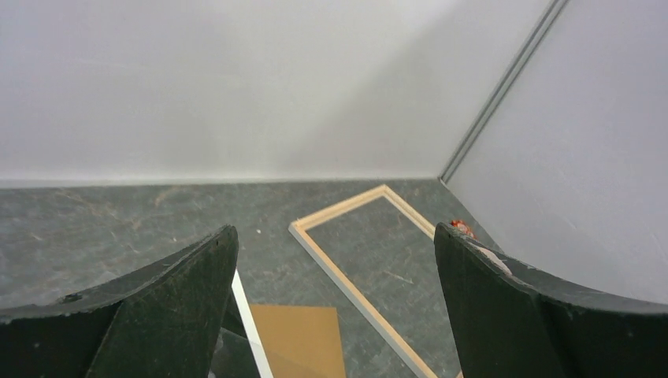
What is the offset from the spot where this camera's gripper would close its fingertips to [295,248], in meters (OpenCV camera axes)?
(-0.088, 0.100, 0.542)

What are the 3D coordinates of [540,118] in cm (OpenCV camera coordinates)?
(51.2, -18.2, 85.9)

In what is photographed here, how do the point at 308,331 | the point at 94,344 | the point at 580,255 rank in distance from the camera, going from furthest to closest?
the point at 580,255 > the point at 308,331 > the point at 94,344

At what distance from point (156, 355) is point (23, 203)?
0.696 m

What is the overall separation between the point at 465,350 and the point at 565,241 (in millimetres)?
868

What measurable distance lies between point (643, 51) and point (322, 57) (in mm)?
646

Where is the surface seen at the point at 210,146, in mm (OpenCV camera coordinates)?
(-275, -92, 725)

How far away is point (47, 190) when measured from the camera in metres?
0.607

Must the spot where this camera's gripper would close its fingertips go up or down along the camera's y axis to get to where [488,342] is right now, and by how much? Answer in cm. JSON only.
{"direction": "down", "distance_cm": 2.4}

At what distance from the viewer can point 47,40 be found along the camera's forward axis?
1.640 feet

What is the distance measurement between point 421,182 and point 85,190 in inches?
33.03

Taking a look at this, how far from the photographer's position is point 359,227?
0.801 metres

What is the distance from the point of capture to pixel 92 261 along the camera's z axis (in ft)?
1.757

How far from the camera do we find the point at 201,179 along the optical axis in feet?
2.460

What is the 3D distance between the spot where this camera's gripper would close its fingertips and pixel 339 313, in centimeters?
50.5

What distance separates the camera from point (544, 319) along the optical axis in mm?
70

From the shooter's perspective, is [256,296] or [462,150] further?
[462,150]

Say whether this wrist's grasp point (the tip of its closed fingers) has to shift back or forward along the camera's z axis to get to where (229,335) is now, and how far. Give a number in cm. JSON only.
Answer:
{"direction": "forward", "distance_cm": 36.8}

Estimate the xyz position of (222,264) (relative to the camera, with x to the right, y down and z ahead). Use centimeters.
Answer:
(-4.4, 2.8, 12.8)

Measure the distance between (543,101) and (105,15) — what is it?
93.5cm

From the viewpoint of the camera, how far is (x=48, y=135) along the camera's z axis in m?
0.586

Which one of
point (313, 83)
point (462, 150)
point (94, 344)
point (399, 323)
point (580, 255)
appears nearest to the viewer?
point (94, 344)

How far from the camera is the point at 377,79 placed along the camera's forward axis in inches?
30.77

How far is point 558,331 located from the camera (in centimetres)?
6.5

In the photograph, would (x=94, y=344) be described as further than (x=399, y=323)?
No

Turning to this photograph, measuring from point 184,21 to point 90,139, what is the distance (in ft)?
0.919
